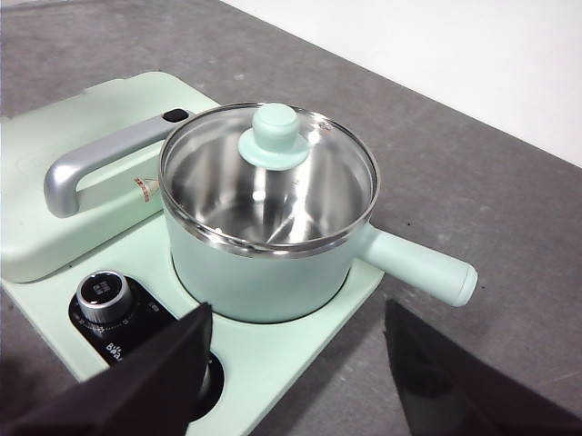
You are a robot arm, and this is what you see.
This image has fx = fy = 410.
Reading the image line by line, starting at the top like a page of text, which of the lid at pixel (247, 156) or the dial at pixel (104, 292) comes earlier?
The lid
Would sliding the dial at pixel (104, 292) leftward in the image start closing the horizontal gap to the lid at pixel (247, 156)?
No
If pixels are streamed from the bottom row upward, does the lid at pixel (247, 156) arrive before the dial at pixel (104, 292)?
No
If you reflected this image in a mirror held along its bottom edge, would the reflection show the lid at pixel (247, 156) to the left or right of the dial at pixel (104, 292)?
Right
